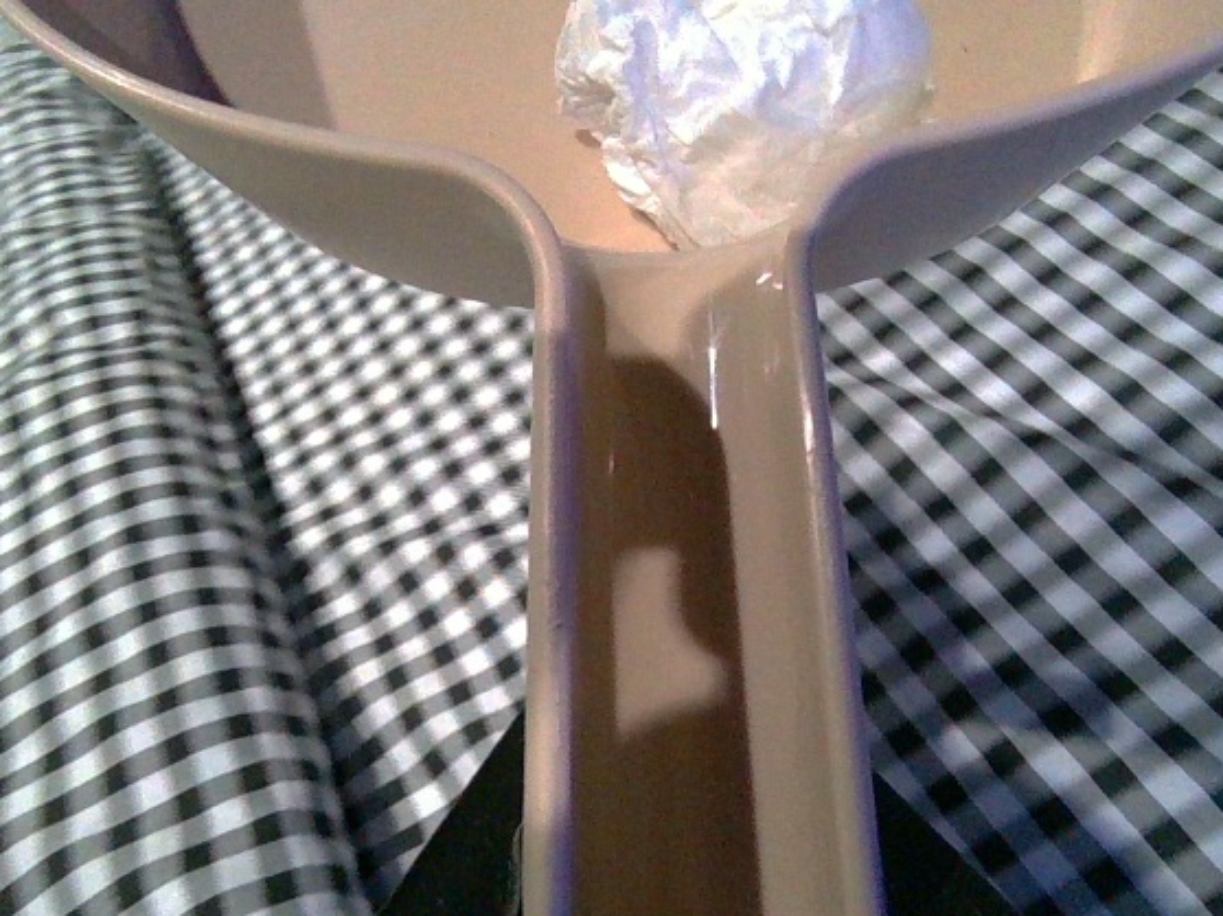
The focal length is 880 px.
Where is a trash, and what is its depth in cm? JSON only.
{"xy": [733, 99], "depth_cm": 13.6}
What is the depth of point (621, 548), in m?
0.10
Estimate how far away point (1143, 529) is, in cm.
28.2
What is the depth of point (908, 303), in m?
0.36
